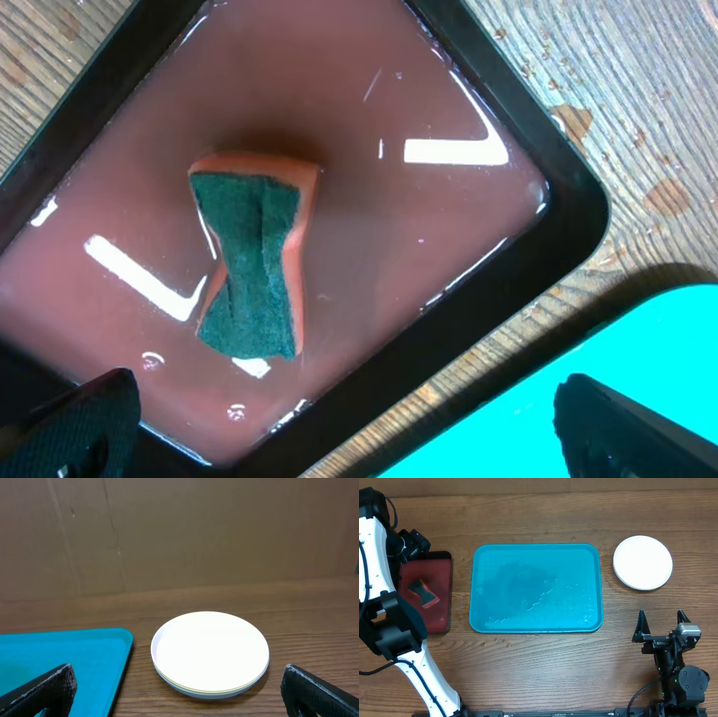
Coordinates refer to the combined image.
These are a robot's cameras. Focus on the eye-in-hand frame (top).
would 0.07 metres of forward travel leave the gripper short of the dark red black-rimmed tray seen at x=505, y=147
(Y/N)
Y
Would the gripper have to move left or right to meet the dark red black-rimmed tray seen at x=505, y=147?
right
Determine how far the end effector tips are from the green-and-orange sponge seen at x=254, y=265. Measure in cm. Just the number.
10.3
